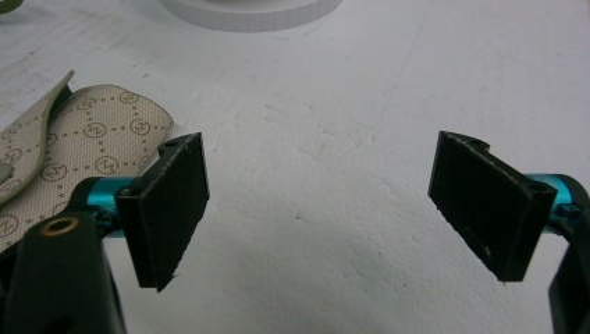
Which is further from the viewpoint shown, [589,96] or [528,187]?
[589,96]

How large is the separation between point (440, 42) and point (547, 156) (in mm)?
112

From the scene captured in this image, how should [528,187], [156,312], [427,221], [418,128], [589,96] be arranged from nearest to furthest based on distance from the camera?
[528,187] < [156,312] < [427,221] < [418,128] < [589,96]

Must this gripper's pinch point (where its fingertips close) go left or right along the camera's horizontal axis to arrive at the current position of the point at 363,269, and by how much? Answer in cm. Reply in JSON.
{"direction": "right", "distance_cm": 2.0}

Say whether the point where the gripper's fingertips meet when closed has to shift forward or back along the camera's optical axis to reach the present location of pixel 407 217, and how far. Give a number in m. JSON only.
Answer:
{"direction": "forward", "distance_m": 0.028}

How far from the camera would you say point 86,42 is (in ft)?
0.71

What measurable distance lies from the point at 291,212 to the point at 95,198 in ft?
0.27

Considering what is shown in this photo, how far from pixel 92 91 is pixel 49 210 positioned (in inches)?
2.54

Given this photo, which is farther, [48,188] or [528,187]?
[48,188]

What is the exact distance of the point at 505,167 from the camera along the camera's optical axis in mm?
76

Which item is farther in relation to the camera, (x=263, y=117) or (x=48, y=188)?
(x=263, y=117)

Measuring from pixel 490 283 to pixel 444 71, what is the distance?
0.463ft

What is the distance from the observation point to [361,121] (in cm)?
17.6

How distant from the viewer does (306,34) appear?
8.95 inches

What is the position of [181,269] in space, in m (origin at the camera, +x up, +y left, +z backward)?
(-0.042, 0.047, -0.125)

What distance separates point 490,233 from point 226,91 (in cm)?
15.8

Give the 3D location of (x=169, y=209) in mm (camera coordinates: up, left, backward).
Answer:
(-11, 33, -80)

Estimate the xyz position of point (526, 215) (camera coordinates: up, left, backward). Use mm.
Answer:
(-11, -52, -67)

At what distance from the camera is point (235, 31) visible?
226mm

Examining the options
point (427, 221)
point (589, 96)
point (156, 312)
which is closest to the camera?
point (156, 312)

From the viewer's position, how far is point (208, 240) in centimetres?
13.2

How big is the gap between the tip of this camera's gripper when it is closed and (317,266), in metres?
0.04

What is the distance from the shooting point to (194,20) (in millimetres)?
230

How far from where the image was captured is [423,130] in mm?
173

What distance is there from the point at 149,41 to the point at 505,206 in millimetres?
236

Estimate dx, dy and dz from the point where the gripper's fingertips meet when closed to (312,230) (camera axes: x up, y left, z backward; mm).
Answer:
(-22, 1, -23)

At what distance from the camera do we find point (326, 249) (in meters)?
0.13
